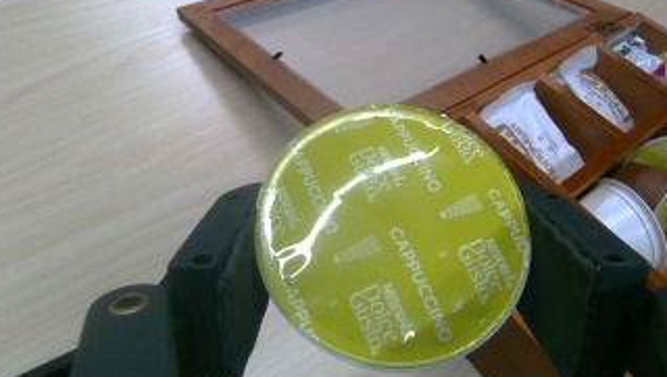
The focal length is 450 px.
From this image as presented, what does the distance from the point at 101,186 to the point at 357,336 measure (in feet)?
0.66

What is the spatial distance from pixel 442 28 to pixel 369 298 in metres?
0.32

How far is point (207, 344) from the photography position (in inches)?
2.77

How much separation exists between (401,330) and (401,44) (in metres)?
0.29

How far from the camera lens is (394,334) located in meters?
0.08

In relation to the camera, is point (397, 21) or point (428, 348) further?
point (397, 21)

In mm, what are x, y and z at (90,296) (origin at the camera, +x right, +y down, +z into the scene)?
(-107, 48, 202)

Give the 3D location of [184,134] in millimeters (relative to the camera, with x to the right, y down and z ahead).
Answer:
(-86, -31, 262)

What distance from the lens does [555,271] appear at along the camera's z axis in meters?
0.08

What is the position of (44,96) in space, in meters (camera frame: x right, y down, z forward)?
(-0.168, -0.053, 0.265)

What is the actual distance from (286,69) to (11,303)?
0.565ft

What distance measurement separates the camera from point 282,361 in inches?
7.73

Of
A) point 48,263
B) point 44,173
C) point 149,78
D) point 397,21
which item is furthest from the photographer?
point 397,21

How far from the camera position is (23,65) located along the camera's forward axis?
0.28 metres

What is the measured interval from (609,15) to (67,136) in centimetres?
36.0

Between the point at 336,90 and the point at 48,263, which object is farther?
the point at 336,90

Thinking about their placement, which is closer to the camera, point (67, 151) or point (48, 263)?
point (48, 263)

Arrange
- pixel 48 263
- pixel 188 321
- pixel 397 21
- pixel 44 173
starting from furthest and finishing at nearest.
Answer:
pixel 397 21
pixel 44 173
pixel 48 263
pixel 188 321

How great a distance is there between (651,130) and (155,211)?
0.27 meters

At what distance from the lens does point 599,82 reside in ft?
0.92

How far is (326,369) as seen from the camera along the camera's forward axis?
196mm

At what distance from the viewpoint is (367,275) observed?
0.08 metres

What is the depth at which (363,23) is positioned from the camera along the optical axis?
0.34 m
